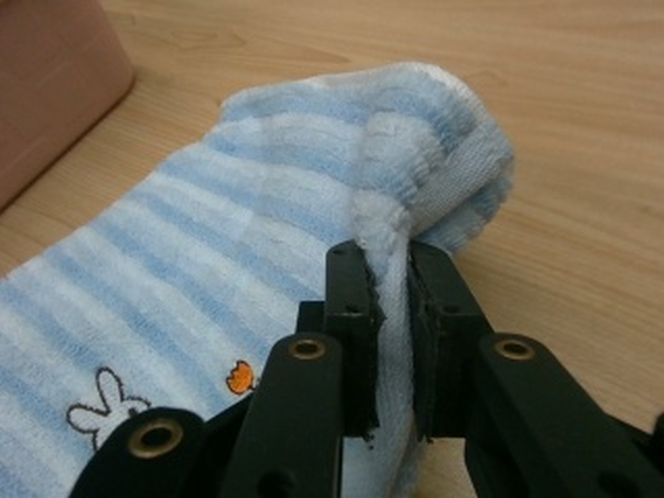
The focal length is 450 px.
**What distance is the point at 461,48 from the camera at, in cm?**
22.7 cm.

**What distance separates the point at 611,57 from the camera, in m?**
0.204 m.

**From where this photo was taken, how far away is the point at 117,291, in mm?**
140 mm.

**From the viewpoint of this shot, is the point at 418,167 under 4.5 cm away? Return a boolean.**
False

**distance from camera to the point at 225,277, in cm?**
13.2 cm.

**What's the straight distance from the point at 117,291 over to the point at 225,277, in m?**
0.037 m.

